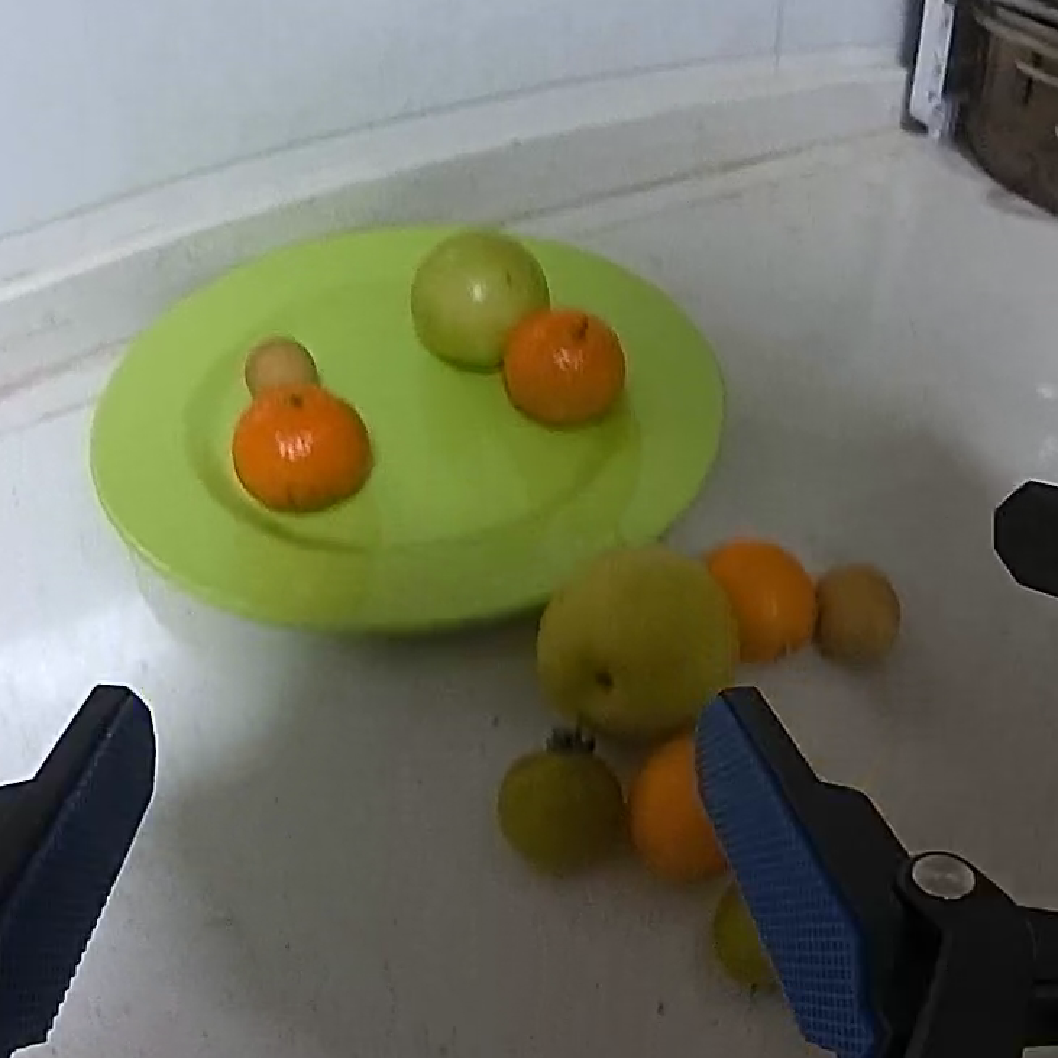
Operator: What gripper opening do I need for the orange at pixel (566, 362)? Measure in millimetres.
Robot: 41 mm
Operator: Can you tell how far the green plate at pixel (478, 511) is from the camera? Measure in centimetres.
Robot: 27.4 cm
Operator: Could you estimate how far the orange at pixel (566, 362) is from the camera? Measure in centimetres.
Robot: 28.1 cm
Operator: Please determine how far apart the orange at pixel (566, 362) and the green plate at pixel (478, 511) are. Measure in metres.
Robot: 0.055 m
